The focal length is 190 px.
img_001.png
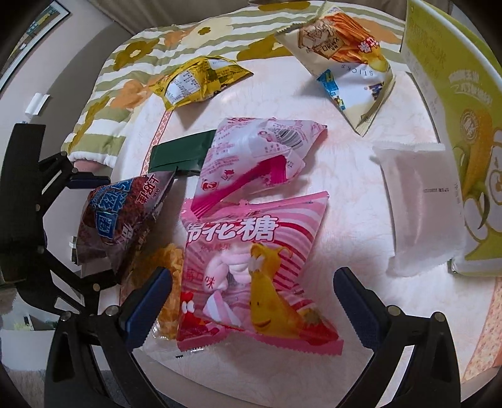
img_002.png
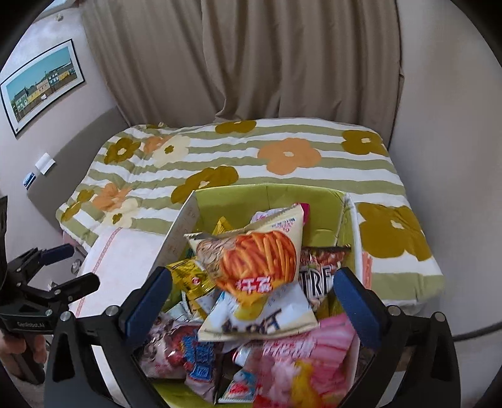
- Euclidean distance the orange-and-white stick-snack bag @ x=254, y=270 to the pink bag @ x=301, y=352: 8 centimeters.
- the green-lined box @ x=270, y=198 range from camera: 30 centimeters.
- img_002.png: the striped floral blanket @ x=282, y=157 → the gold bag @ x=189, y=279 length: 75 centimeters.
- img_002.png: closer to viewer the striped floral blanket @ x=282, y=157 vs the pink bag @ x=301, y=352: The pink bag.
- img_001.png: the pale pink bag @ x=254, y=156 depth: 11 centimeters.
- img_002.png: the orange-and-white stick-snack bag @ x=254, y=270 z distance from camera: 15 centimeters.
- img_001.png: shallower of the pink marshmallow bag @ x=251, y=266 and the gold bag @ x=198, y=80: The pink marshmallow bag.
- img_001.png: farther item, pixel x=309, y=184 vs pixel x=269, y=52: Pixel x=269, y=52.
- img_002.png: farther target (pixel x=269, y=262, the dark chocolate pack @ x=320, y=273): The dark chocolate pack @ x=320, y=273.
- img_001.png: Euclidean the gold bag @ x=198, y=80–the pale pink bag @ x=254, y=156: 16 centimeters.
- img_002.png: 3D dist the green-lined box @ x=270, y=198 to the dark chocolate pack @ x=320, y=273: 15 centimeters.
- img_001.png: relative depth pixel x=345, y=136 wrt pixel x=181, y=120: -6 centimeters.
